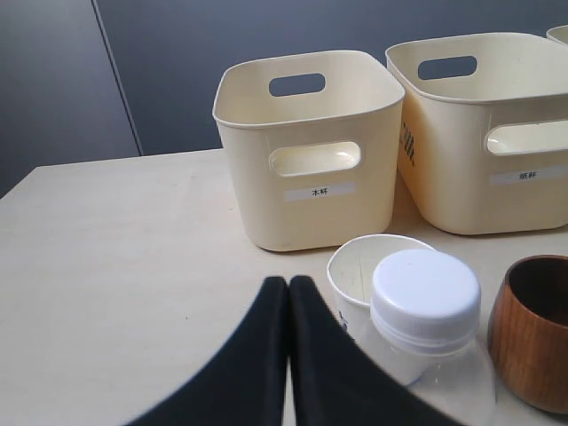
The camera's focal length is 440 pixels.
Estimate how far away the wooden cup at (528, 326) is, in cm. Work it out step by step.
Physical size ≈ 9.4 cm
Edge pixels: (528, 257), (528, 403)
Size in the image = 403 - 257 = 146 px
Depth = focal length · physical size / size in the image = 440 · 9.4 / 146 = 28.3 cm
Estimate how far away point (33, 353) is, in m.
0.377
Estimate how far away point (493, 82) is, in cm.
61.6
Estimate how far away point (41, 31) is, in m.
0.960
